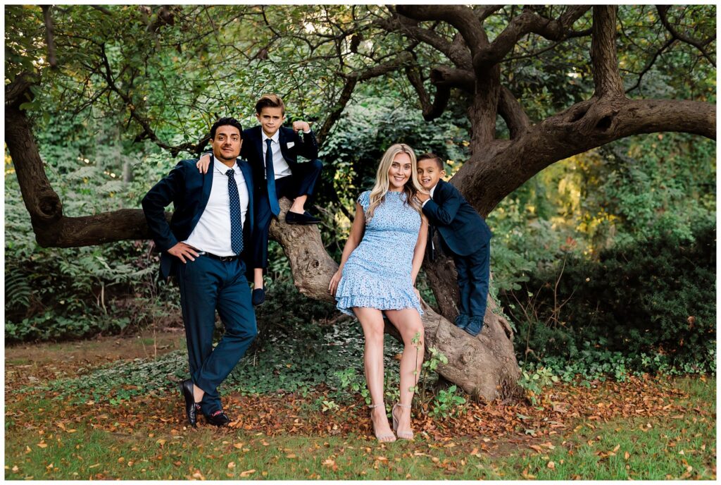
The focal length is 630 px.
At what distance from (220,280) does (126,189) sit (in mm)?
7018

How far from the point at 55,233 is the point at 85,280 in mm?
4288

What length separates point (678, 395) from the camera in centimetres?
554

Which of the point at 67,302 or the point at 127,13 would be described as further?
the point at 67,302

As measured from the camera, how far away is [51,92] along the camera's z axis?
6.98 meters

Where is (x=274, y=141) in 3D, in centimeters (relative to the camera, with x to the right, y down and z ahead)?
(-66, -78, 483)

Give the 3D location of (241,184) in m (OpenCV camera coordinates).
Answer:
(-0.89, -0.43, 4.68)

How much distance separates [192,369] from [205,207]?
3.96 feet

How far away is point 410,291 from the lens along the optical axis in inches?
179

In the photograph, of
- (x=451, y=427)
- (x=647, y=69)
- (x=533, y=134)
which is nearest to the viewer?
(x=451, y=427)

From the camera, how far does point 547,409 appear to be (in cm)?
505

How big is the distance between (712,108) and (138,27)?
5322mm

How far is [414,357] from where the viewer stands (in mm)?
4484

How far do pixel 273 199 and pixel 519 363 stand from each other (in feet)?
10.6

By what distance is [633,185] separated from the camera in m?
11.4

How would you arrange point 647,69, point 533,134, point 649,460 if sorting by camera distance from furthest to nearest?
point 647,69 > point 533,134 > point 649,460

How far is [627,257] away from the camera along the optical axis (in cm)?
697

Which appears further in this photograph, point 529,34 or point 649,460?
point 529,34

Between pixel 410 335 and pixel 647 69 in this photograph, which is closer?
pixel 410 335

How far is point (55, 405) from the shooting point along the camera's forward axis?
546 cm

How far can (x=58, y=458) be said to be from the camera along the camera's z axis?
4.02m

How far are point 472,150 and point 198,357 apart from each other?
3273 mm

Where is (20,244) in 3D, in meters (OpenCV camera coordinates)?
(-4.87, 0.03, 8.98)
